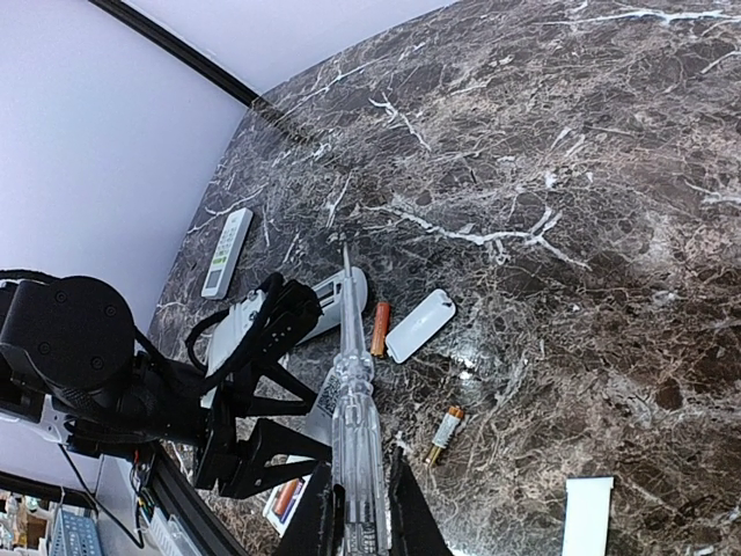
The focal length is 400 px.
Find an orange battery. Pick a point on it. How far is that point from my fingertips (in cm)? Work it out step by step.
Where the fingertips would meet: at (360, 480), depth ≈ 9.4 cm
Orange battery: at (384, 309), depth ≈ 31.1 cm
Ahead = object depth - fingertip depth = 31.1 - 9.4 = 21.7 cm
Right of the fingertips ≈ 2.0 cm
Down from the fingertips ≈ -2.8 cm
Total distance = sqrt(ahead^2 + right^2 + down^2) = sqrt(21.7^2 + 2.0^2 + (-2.8)^2) = 22.0 cm
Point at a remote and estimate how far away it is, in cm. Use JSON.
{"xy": [220, 275], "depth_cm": 52.5}
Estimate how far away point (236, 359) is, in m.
0.22
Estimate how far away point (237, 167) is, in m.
0.70
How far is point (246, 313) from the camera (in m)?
0.23
